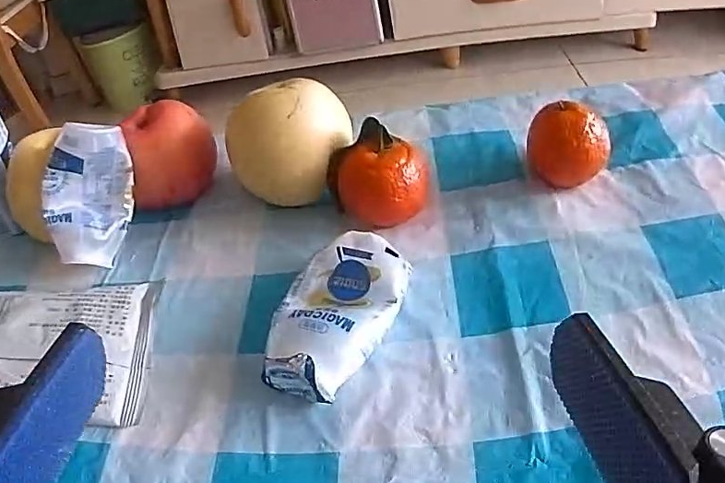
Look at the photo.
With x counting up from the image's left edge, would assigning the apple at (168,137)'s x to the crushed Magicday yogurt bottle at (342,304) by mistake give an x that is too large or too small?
too small
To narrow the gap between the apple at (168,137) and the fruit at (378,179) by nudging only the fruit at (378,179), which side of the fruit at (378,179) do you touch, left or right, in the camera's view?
right
